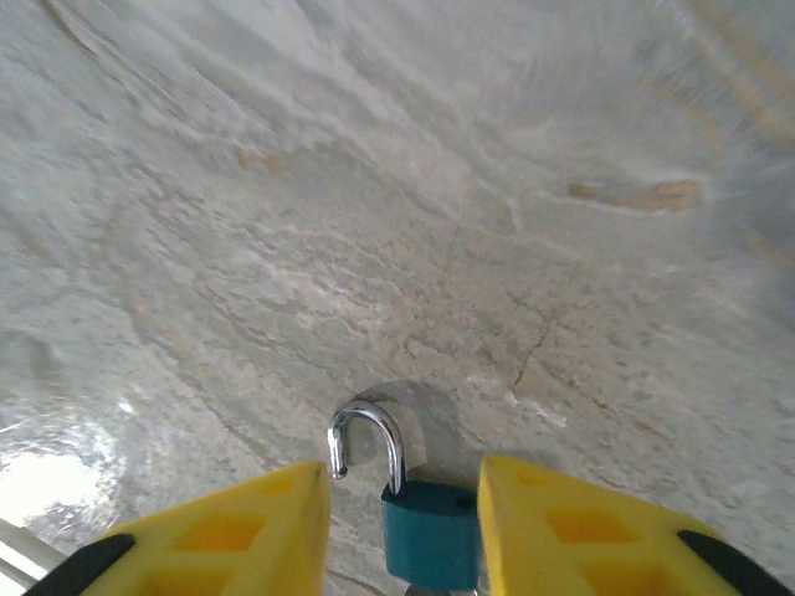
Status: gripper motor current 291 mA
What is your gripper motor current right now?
My gripper motor current is 291 mA.

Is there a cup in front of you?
No, there isn't.

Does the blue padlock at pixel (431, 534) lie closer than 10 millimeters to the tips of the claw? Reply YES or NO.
NO

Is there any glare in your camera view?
Yes, there is a bright patch of glare on the shiny surface at the lower left.

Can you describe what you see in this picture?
An open teal padlock with a silver shackle lies on a grey, marbled stone-like surface, with my two yellow gripper fingers on either side near the bottom of the view.

